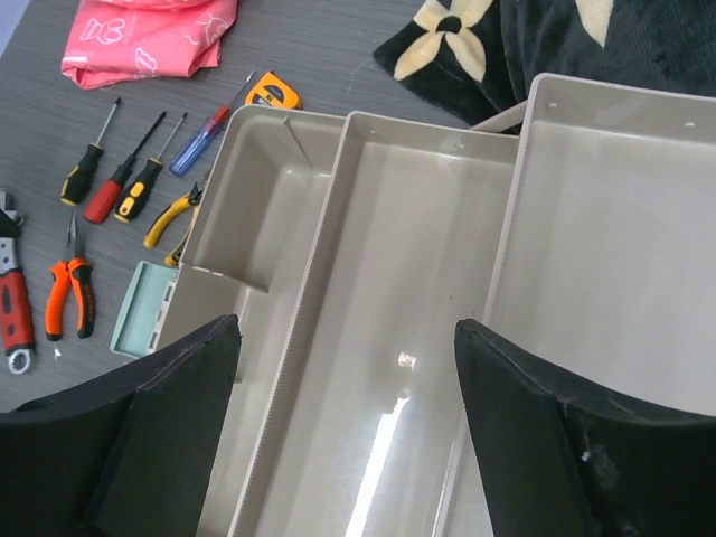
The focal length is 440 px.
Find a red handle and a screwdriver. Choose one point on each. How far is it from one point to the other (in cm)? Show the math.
Red handle: at (103, 201), depth ≈ 53.9 cm
Screwdriver: at (78, 184), depth ≈ 55.1 cm
Difference in the image plane ≈ 4.6 cm
Depth difference = 55.1 - 53.9 = 1.2 cm
Straight-line distance = sqrt(difference in the image plane^2 + depth difference^2) = sqrt(4.6^2 + 1.2^2) = 4.8 cm
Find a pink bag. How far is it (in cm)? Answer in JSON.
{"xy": [168, 38], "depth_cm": 52.9}
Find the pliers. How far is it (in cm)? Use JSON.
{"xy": [73, 271], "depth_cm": 52.4}
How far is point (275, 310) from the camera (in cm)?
48.0
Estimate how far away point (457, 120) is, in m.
0.483
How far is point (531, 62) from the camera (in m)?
0.378
